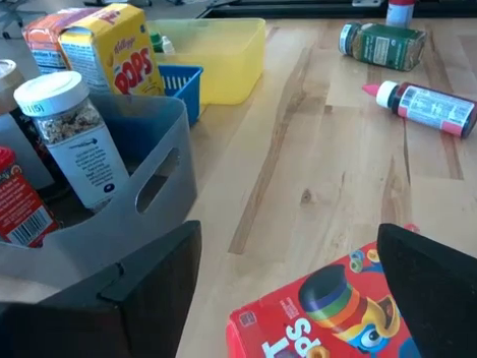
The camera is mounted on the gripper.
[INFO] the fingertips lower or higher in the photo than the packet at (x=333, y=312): Higher
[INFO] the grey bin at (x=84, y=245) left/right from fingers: Left 10.5 centimetres
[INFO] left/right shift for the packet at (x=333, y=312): Right 2.6 centimetres
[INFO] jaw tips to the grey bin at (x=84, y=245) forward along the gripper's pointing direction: 5.6 centimetres
